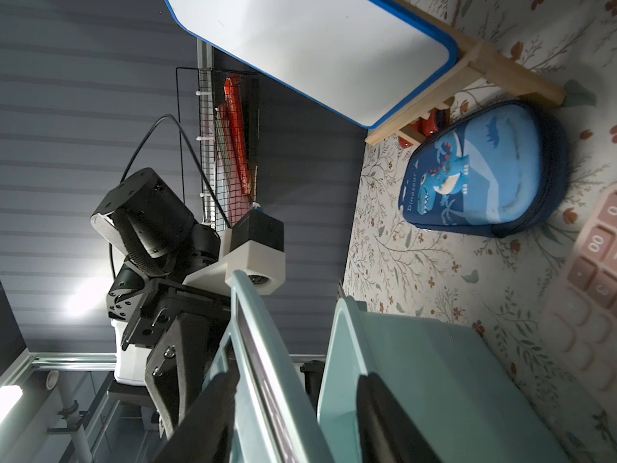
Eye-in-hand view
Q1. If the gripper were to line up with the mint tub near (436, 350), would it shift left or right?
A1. Right, no doubt.

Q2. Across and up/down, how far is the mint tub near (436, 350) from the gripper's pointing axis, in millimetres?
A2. Shift 126 mm right and 132 mm down.

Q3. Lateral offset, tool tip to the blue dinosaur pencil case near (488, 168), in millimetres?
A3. 165 mm right, approximately.

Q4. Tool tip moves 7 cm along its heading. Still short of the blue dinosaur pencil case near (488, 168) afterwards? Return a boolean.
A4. True

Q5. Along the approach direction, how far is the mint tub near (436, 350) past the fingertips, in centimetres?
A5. Close to 13.0 cm.

